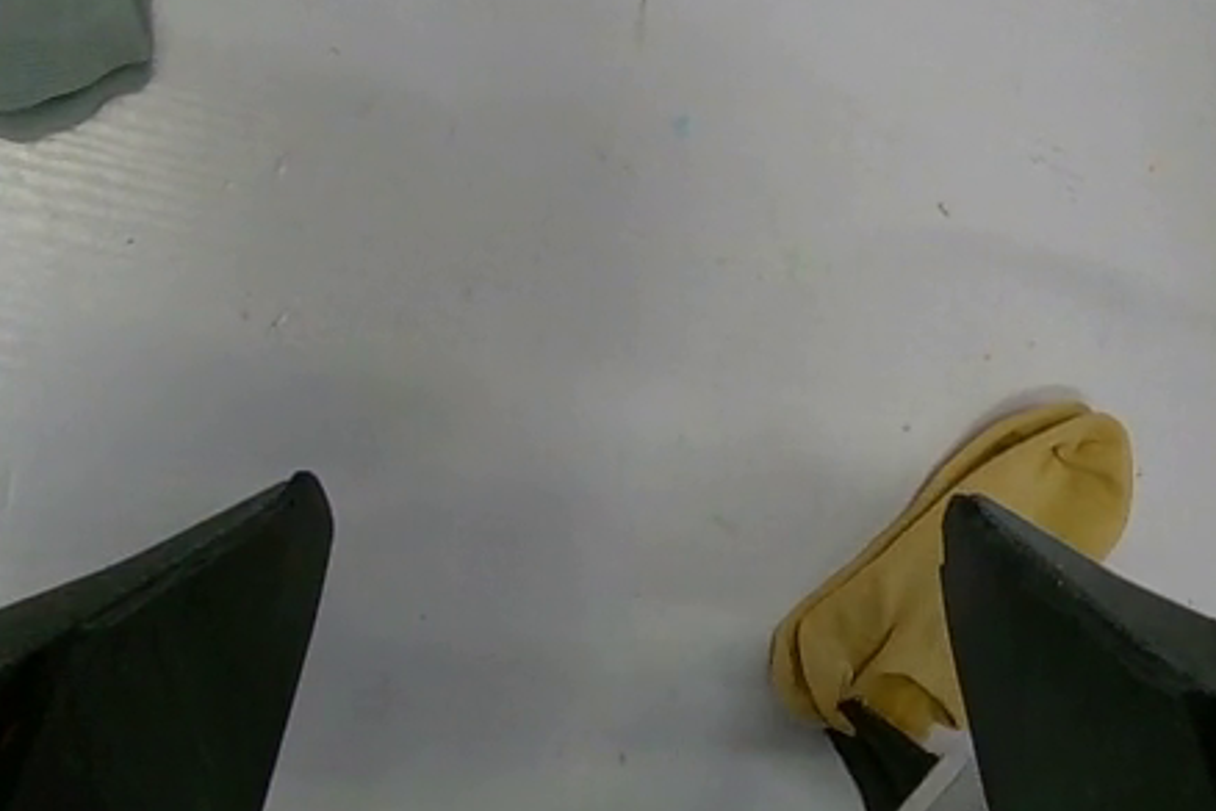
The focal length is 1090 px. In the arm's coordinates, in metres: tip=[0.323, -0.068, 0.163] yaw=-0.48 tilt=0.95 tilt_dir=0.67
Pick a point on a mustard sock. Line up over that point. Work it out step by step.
Mustard sock: at (865, 638)
Where the gripper would land: (362, 424)
Gap right in the image ≈ 0.160 m
Gap up in the image ≈ -0.074 m
Image right, in the arm's axes = (cos(yaw), sin(yaw)) = (cos(-0.48), sin(-0.48)) = (0.887, -0.462)
Image up, in the arm's axes = (-sin(yaw), cos(yaw)) = (0.462, 0.887)
Move = gap right × image right + gap up × image up = 0.160 × (0.887, -0.462) + (-0.074) × (0.462, 0.887) = (0.108, -0.140) m
Target = tip + move = (0.323, -0.068) + (0.108, -0.140) = (0.431, -0.208) m
Length of the move = √(0.108² + (-0.140)²) = 0.177 m
Lined up before moving (within 0.02 m)? 0.177 ≥ 0.02, so no
